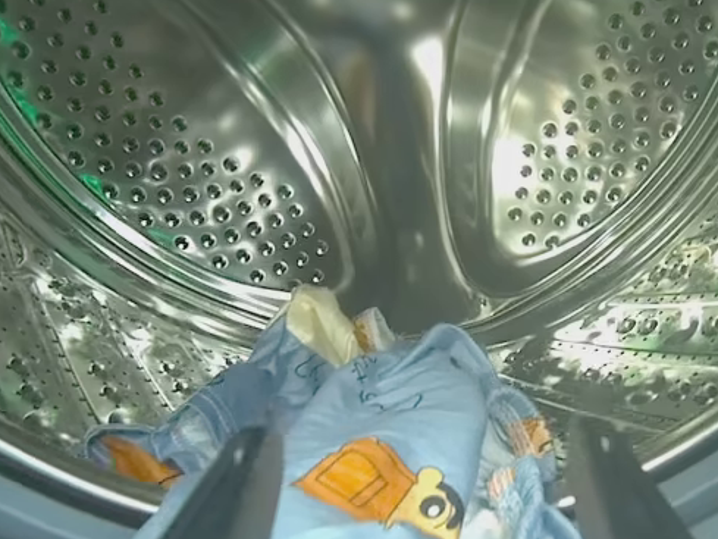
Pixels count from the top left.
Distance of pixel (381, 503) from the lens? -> 6.9 inches
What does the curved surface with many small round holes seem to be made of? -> Shiny metal
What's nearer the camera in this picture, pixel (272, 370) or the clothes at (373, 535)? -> the clothes at (373, 535)
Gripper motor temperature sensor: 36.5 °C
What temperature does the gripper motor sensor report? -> 36.5 °C
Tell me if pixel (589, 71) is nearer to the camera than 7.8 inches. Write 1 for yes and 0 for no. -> 0
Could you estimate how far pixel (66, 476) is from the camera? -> 8.7 inches
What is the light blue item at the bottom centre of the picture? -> It is a piece of fabric, apparently clothing, with a cartoon print on it.
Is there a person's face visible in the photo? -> No
